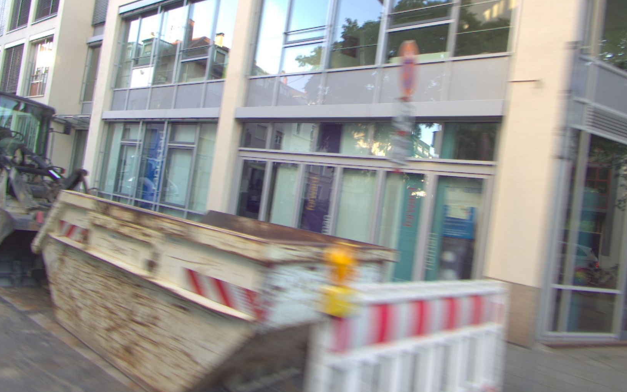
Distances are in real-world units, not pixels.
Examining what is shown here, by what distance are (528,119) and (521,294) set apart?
2363 millimetres

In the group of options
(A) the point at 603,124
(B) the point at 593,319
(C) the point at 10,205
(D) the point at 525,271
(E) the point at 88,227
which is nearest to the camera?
(E) the point at 88,227

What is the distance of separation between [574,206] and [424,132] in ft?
8.10

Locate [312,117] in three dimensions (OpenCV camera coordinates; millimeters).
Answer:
(-20, -1507, 7510)

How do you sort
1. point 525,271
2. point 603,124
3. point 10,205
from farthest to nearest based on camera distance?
point 10,205 → point 603,124 → point 525,271

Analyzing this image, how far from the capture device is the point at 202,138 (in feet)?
32.4

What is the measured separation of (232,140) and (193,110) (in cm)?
199

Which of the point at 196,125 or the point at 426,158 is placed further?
the point at 196,125

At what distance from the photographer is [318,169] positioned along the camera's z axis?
7.82 meters

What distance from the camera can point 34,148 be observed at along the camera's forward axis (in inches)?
306

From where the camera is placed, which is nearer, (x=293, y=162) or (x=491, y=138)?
(x=491, y=138)

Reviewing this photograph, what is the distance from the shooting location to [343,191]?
7.43m

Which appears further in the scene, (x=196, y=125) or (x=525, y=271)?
(x=196, y=125)

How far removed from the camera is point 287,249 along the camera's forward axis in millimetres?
4304

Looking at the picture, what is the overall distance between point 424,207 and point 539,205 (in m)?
1.69

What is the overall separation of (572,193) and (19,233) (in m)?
7.19

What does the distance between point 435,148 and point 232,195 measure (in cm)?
471

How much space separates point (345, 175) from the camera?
7443 millimetres

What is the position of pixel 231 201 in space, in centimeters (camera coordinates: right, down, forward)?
(-191, 13, 888)

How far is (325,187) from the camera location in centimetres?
770

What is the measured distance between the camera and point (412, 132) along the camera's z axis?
4.51 metres

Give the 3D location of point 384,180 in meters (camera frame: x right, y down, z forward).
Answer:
(1.27, -0.28, 6.79)

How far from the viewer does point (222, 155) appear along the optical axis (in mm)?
8929
